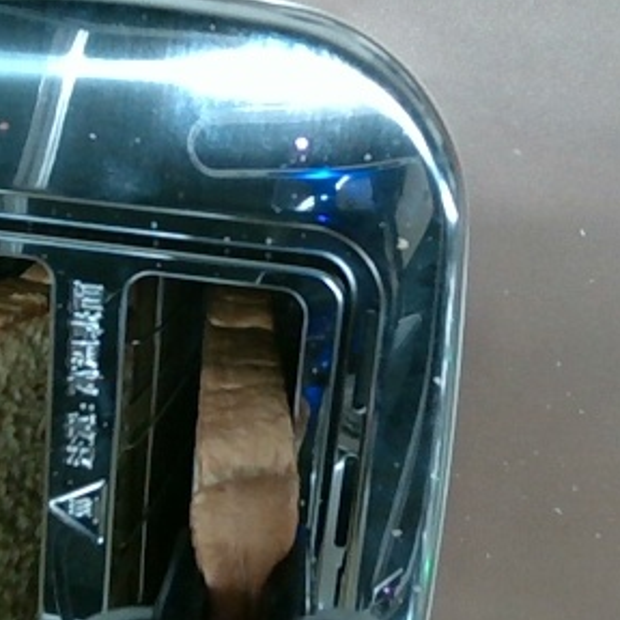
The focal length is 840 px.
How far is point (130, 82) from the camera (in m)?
0.160
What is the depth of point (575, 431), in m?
0.356
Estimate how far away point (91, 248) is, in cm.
16.6
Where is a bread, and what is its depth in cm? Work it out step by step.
Pixel: (242, 513)
Endpoints: (193, 526), (294, 531)
Size in pixels = sqrt((294 - 193)^2 + (531 - 526)^2) = 101 px
Physical size: about 1.7 cm
Depth = focal length * physical size / size in pixels = 840 * 1.7 / 101 = 14.1 cm
